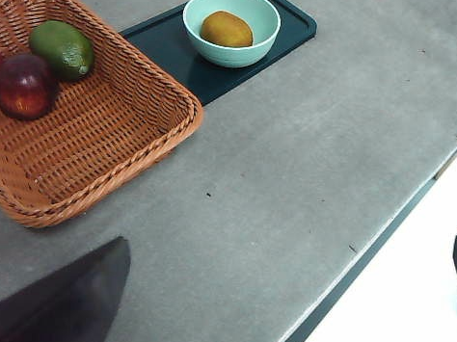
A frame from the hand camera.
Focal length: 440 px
Question: I want to know the distance between the gripper fingertips and the dark purple fruit at (23, 86). [cm] No need to be exact. Write numbers in words.
Answer: Forty-two centimetres.

Question: Tell me the sideways offset of the green fruit at (64, 49) relative to the end effector. [cm] No need to be exact. Write numbers in words.
Answer: Left: twenty-five centimetres.

Question: depth from camera for the green fruit at (64, 49)
[cm] No need to be exact. Write numbers in words.
Answer: Forty-seven centimetres.

